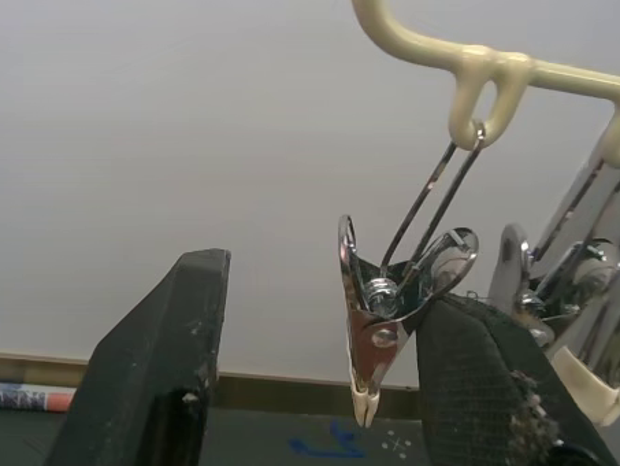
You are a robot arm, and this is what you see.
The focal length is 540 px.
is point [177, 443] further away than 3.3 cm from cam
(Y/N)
Y

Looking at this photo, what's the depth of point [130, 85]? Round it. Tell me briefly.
Roughly 65 cm.

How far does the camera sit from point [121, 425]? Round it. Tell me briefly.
Estimated at 6 cm.

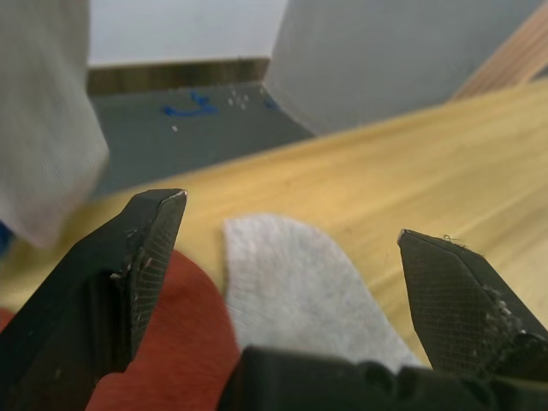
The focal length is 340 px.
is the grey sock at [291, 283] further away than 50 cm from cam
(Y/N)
N

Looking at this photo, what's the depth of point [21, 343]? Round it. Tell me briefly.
Roughly 6 cm.

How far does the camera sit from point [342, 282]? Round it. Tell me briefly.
Estimated at 21 cm.

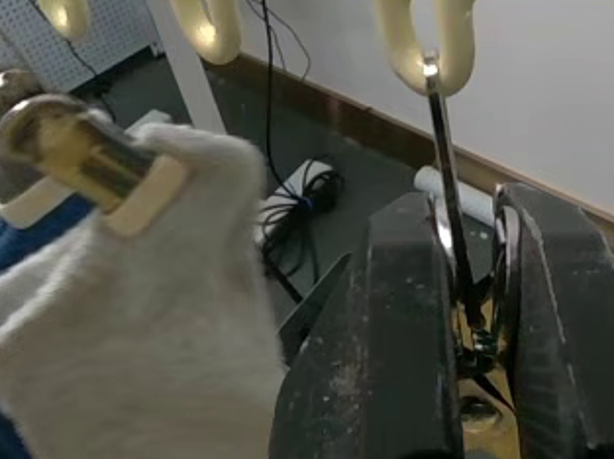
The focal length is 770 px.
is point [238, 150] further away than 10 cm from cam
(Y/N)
Y

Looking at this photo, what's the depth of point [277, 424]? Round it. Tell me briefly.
Roughly 7 cm.

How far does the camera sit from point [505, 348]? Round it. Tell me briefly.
Estimated at 9 cm.

